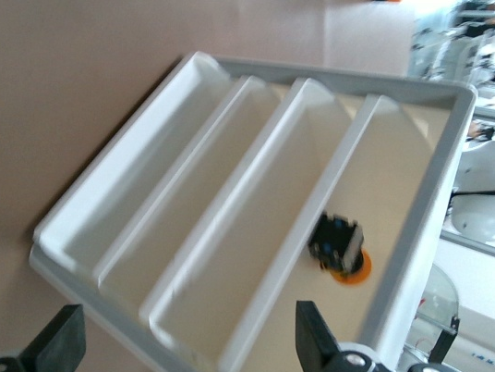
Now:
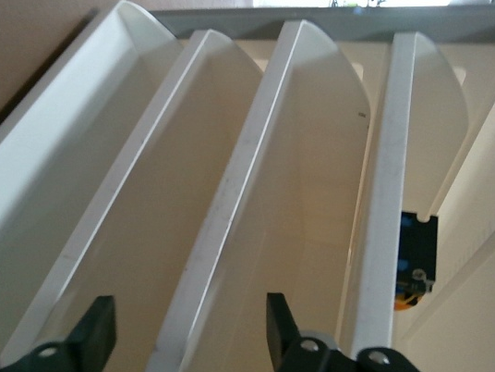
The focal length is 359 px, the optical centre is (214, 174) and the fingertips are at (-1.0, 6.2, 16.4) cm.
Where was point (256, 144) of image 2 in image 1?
[250, 164]
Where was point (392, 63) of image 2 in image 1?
[356, 116]
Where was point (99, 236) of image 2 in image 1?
[161, 206]
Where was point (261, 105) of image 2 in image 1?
[261, 138]
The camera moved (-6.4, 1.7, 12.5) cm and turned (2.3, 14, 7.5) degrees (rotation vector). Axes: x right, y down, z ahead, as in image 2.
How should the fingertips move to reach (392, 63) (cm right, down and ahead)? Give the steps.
Match in image 1: (356, 116)
Lens distortion: small
Corrected for the turn = (356, 116) rotated by (-2.3, -14, -7.5) degrees = (254, 122)
Parallax in x = 254 - 392 = -138 px
Pixels from centre = 254 - 214 = 40 px
Depth = (focal length × move right - pixels from centre × move ahead) / parallax = (359 × (-6.4) - 40 × 12.5) / (-138) = (-2297.6 - 500) / (-138) = -2797.6 / (-138) = 20.3 cm
Right of the camera = (x - centre x) × depth / focal length = (392 - 214) × 20.3 / 359 = 10.1 cm
Down from the camera = (y - centre y) × depth / focal length = (63 - 174) × 20.3 / 359 = -6.3 cm
From the fingertips = (right, down, depth) - fingertips = (10.1, -6.3, 20.3) - (-1.0, 6.2, 16.4) = (11.1, -12.5, 3.9) cm
Would closing now pinch that exact spot? no
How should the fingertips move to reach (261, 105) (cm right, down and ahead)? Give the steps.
Match in image 1: (261, 138)
Lens distortion: small
Corrected for the turn = (261, 138) rotated by (-2.3, -14, -7.5) degrees = (169, 153)
Parallax in x = 169 - 261 = -92 px
Pixels from centre = 169 - 214 = -45 px
Depth = (focal length × move right - pixels from centre × move ahead) / parallax = (359 × (-6.4) - (-45) × 12.5) / (-92) = (-2297.6 - (-562.5)) / (-92) = -1735.1 / (-92) = 18.9 cm
Right of the camera = (x - centre x) × depth / focal length = (261 - 214) × 18.9 / 359 = 2.5 cm
Down from the camera = (y - centre y) × depth / focal length = (105 - 174) × 18.9 / 359 = -3.6 cm
From the fingertips = (right, down, depth) - fingertips = (2.5, -3.6, 18.9) - (-1.0, 6.2, 16.4) = (3.5, -9.8, 2.5) cm
Would closing now pinch that exact spot? no
